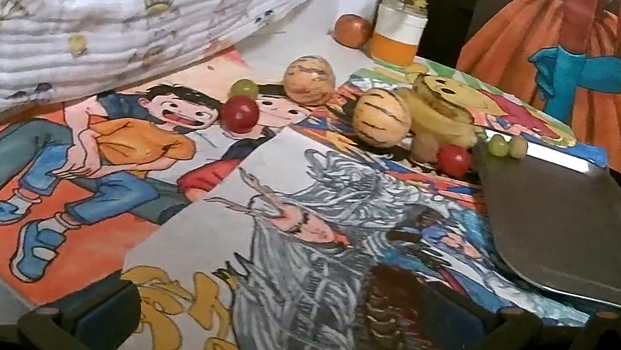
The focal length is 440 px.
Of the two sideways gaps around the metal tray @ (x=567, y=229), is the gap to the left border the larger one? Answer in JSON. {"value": "yes"}
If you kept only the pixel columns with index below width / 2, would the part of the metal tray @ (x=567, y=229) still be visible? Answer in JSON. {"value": "no"}
